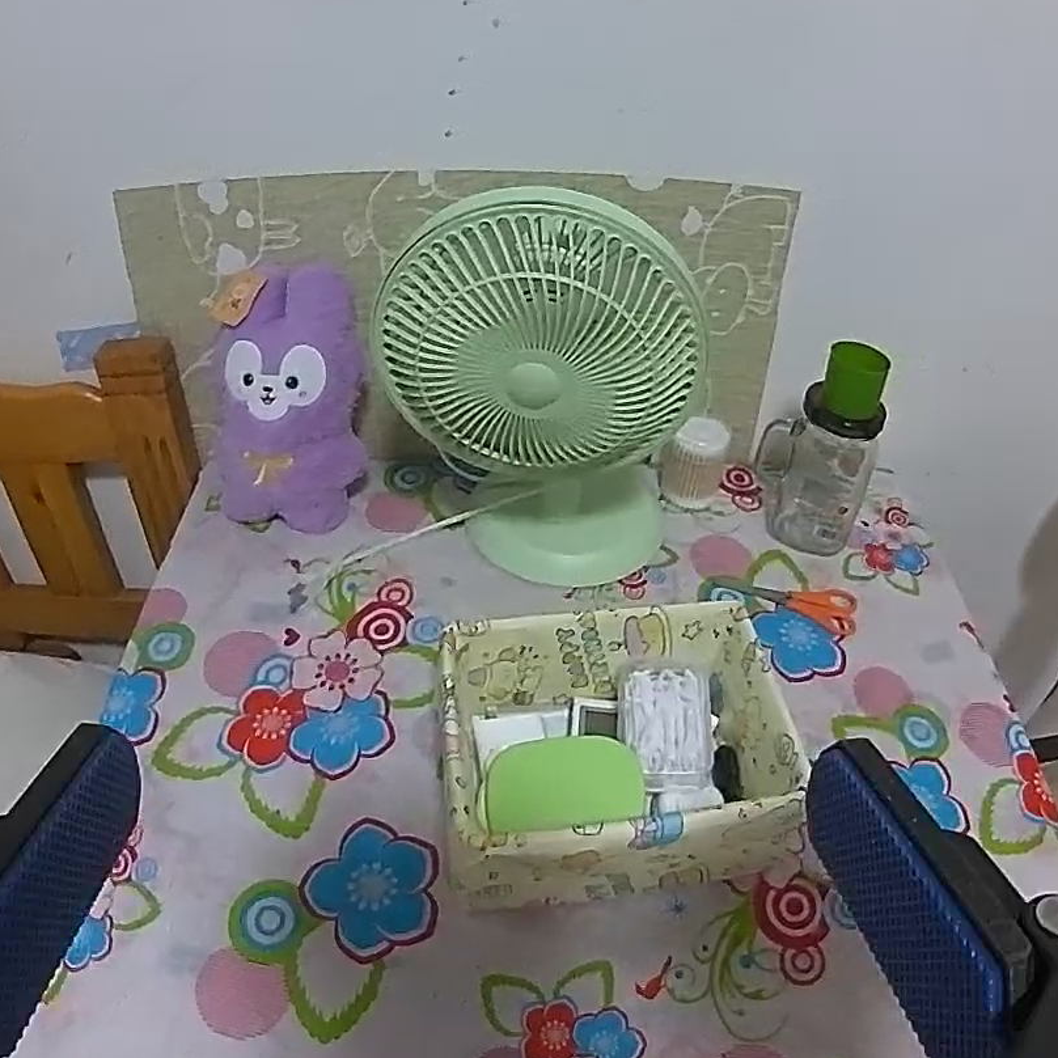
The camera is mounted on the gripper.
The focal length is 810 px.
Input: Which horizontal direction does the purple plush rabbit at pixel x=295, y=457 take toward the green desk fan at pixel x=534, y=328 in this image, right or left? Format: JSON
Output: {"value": "right"}
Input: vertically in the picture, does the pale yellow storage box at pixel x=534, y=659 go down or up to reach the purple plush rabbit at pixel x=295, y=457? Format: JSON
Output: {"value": "up"}
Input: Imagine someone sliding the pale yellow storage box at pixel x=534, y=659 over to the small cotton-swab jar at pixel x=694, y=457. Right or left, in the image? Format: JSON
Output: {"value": "right"}
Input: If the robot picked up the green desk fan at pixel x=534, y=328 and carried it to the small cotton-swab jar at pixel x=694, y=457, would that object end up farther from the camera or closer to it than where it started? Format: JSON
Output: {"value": "farther"}
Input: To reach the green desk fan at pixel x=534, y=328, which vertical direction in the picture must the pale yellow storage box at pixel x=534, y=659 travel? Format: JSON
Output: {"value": "up"}
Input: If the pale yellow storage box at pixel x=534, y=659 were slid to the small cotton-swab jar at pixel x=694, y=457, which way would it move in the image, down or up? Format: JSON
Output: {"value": "up"}
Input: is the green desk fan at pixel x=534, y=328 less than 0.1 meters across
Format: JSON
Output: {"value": false}
